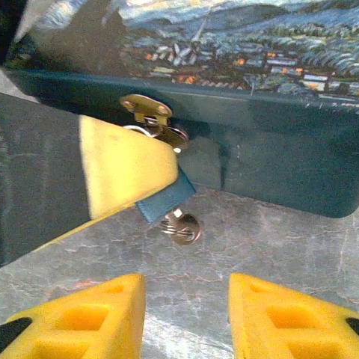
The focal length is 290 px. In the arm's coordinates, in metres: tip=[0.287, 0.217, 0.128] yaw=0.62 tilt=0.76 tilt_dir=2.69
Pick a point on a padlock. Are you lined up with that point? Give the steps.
Padlock: pixel (166, 199)
Spot straight below the gripper: (256, 260)
Offset right in the picture ≈ -0.018 m
Offset up in the picture ≈ 0.031 m
Picture right, in the arm's axes = (cos(yaw), sin(yaw)) = (cos(0.62), sin(0.62)) = (0.814, 0.581)
Picture up, in the arm's axes = (-sin(yaw), cos(yaw)) = (-0.581, 0.814)
Move = offset right · picture right + offset up · picture up = -0.018 · (0.814, 0.581) + 0.031 · (-0.581, 0.814) = (-0.033, 0.015) m
Goal = tip + move = (0.287, 0.217) + (-0.033, 0.015) = (0.254, 0.232) m
Length of the move = √((-0.033)² + 0.015²) = 0.036 m
Lined up (within 0.02 m)? 0.036 ≥ 0.02, so no
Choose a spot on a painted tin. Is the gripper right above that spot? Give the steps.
Painted tin: pixel (303, 165)
Spot straight below the gripper: (256, 260)
Offset right in the picture ≈ 0.036 m
Offset up in the picture ≈ 0.045 m
Picture right, in the arm's axes = (cos(yaw), sin(yaw)) = (cos(0.62), sin(0.62)) = (0.814, 0.581)
Picture up, in the arm's axes = (-sin(yaw), cos(yaw)) = (-0.581, 0.814)
Move = offset right · picture right + offset up · picture up = 0.036 · (0.814, 0.581) + 0.045 · (-0.581, 0.814) = (0.003, 0.058) m
Goal = tip + move = (0.287, 0.217) + (0.003, 0.058) = (0.290, 0.275) m
Length of the move = √(0.003² + 0.058²) = 0.058 m
Lined up (within 0.02 m)? 0.058 ≥ 0.02, so no
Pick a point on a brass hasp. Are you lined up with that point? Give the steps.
Brass hasp: pixel (147, 111)
Spot straight below the gripper: (256, 260)
Offset right in the picture ≈ -0.026 m
Offset up in the picture ≈ 0.070 m
Picture right, in the arm's axes = (cos(yaw), sin(yaw)) = (cos(0.62), sin(0.62)) = (0.814, 0.581)
Picture up, in the arm's axes = (-sin(yaw), cos(yaw)) = (-0.581, 0.814)
Move = offset right · picture right + offset up · picture up = -0.026 · (0.814, 0.581) + 0.070 · (-0.581, 0.814) = (-0.062, 0.042) m
Goal = tip + move = (0.287, 0.217) + (-0.062, 0.042) = (0.225, 0.259) m
Length of the move = √((-0.062)² + 0.042²) = 0.075 m
Lined up (within 0.02 m)? 0.075 ≥ 0.02, so no
